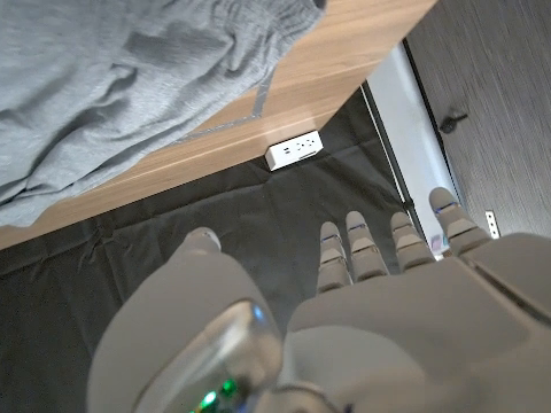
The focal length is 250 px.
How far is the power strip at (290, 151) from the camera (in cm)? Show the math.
Physical size ≈ 15.3 cm
Edge pixels: (266, 160), (320, 141)
Size in the image = √((320 - 266)² + (160 - 141)²) = 57 px
Depth = focal length · physical size / size in the image = 250 · 15.3 / 57 = 67.1 cm
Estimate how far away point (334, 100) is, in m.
0.52
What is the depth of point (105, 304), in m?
0.57
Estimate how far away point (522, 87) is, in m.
1.07
